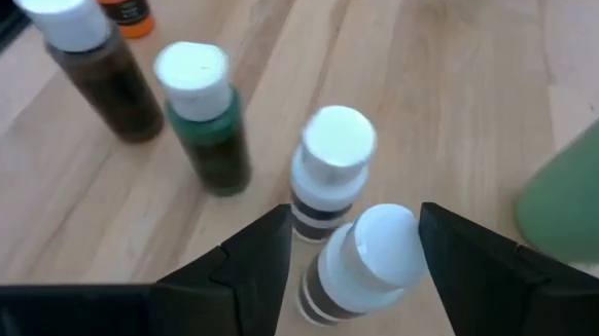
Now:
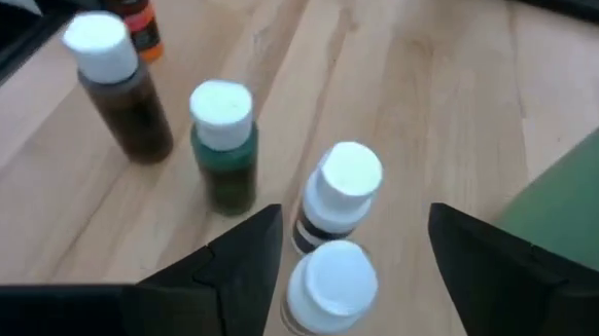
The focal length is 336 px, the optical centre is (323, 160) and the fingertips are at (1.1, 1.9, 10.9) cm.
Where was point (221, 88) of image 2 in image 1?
[190, 49]
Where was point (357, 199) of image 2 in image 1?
[348, 171]
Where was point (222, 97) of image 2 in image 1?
[191, 58]
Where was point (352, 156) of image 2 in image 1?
[340, 122]
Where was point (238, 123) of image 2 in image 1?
[212, 89]
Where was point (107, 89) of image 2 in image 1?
[78, 59]
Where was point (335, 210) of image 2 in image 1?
[325, 185]
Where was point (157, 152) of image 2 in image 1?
[147, 130]
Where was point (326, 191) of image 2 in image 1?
[311, 162]
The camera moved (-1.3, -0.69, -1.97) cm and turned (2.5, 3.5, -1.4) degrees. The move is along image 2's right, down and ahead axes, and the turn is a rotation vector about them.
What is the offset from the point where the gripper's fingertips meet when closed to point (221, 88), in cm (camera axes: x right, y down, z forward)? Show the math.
Match in image 1: (190, 49)
Lens distortion: small
With the camera's turn undone = (190, 49) rotated by (-2.5, -3.5, 1.4) degrees = (170, 59)
Disparity in x = 170 - 221 = -51 px
Pixels from centre = 170 - 323 = -153 px
Depth = (focal length * move right - pixels from centre * move ahead) / disparity = (336 * (-1.3) - (-153) * (-1.97)) / (-51) = (-436.8 - 301.41) / (-51) = -738.21 / (-51) = 14.5 cm
Right of the camera = (x - centre x) * depth / focal length = (221 - 323) * 14.5 / 336 = -4.4 cm
Down from the camera = (y - centre y) * depth / focal length = (88 - 160) * 14.5 / 336 = -3.1 cm
From the fingertips = (right, down, depth) - fingertips = (-4.4, -3.1, 14.5) - (1.1, 1.9, 10.9) = (-5.5, -5.0, 3.6) cm
If I closed now, would that point be between the fingertips? no
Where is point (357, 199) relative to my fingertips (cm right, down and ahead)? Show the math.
Match in image 1: (348, 171)
Lens distortion: small
With the camera's turn undone = (348, 171) rotated by (-2.5, -3.5, 1.4) degrees = (327, 186)
Disparity in x = 327 - 357 = -30 px
Pixels from centre = 327 - 323 = 4 px
Depth = (focal length * move right - pixels from centre * move ahead) / disparity = (336 * (-1.3) - 4 * (-1.97)) / (-30) = (-436.8 - (-7.88)) / (-30) = -428.92 / (-30) = 14.3 cm
Right of the camera = (x - centre x) * depth / focal length = (357 - 323) * 14.3 / 336 = 1.4 cm
Down from the camera = (y - centre y) * depth / focal length = (199 - 160) * 14.3 / 336 = 1.7 cm
From the fingertips = (right, down, depth) - fingertips = (1.4, 1.7, 14.3) - (1.1, 1.9, 10.9) = (0.3, -0.2, 3.4) cm
If I closed now, would that point be between the fingertips? no
